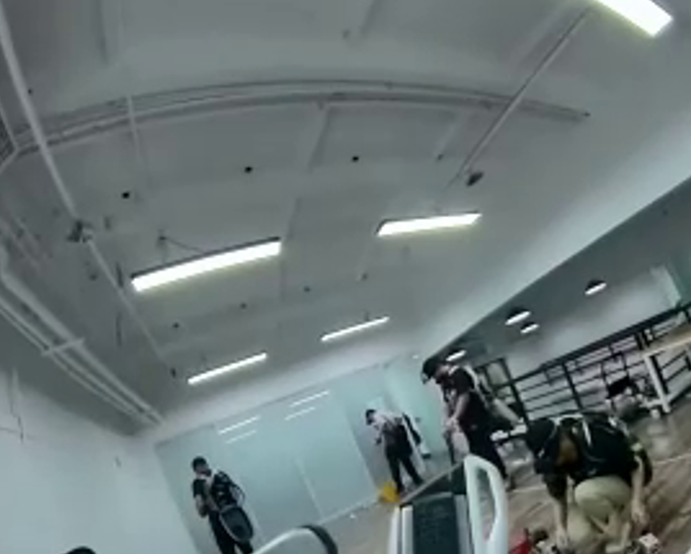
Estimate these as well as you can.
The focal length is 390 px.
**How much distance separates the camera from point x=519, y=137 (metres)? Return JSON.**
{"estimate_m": 4.49}

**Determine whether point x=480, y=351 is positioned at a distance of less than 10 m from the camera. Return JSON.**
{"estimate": true}

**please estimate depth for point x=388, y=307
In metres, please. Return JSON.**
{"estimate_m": 6.12}

